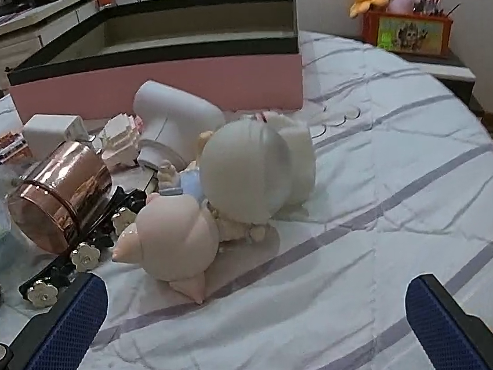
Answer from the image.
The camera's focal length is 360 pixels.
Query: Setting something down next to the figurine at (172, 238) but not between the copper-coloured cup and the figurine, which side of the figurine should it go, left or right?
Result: Right
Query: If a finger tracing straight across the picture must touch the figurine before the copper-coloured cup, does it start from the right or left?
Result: Right
